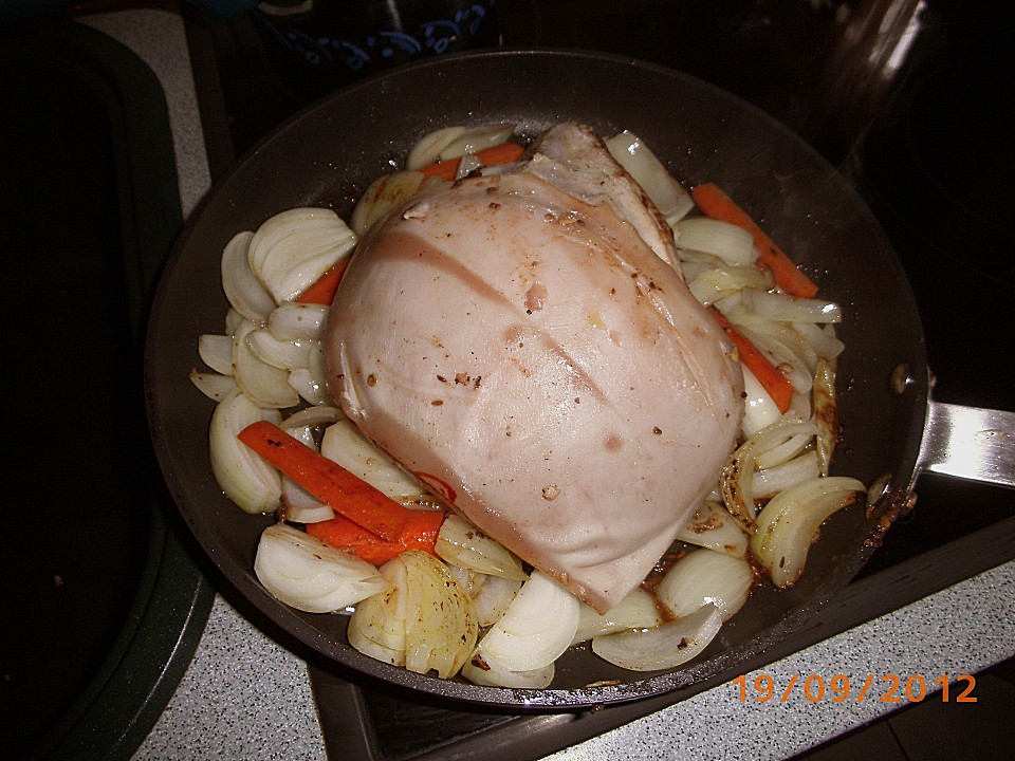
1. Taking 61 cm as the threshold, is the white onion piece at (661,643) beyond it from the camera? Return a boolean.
False
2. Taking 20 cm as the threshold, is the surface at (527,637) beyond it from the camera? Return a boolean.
True
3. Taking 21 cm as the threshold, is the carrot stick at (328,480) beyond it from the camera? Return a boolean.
True
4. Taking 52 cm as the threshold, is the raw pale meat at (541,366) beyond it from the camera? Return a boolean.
False
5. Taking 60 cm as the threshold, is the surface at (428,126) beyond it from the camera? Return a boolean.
False
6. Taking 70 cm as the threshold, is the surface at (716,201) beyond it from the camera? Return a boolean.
False
